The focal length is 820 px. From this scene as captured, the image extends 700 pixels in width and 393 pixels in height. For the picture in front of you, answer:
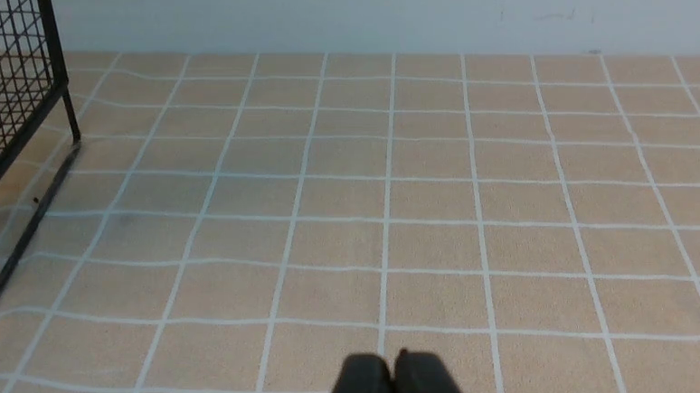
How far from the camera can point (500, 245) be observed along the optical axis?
0.407 m

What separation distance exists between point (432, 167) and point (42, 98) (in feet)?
0.716

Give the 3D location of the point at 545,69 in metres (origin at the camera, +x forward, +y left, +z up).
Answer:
(0.569, -0.136, 0.089)

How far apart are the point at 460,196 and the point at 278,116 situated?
0.139 metres

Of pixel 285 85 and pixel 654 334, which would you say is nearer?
pixel 654 334

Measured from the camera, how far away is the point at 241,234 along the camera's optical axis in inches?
16.40

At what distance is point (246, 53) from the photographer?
0.592 m

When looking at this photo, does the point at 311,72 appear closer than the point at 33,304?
No

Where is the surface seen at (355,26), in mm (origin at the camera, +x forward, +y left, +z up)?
(574, -4, 119)

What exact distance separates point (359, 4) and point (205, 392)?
0.321 m

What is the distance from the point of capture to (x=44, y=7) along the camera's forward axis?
17.85 inches

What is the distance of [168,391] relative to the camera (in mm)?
330

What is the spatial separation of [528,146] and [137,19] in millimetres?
287

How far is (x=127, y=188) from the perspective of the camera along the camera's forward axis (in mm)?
452

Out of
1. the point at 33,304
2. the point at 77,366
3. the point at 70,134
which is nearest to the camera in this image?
the point at 77,366

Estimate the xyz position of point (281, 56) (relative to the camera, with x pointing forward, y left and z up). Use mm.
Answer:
(589, 49, 101)

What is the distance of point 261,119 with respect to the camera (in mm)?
514

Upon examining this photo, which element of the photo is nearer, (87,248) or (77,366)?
(77,366)

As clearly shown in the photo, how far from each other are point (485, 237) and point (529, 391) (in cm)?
10.3

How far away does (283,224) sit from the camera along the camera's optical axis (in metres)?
0.424

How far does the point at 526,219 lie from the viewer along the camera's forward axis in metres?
0.425

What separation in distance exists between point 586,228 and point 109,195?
0.831 feet

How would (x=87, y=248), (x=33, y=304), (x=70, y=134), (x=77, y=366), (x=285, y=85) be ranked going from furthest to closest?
1. (x=285, y=85)
2. (x=70, y=134)
3. (x=87, y=248)
4. (x=33, y=304)
5. (x=77, y=366)
